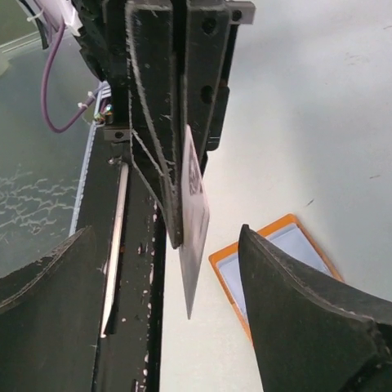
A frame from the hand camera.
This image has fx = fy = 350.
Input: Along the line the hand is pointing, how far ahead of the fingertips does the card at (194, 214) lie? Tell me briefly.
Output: Roughly 2.1 centimeters.
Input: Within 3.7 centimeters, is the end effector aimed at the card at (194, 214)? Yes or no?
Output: Yes
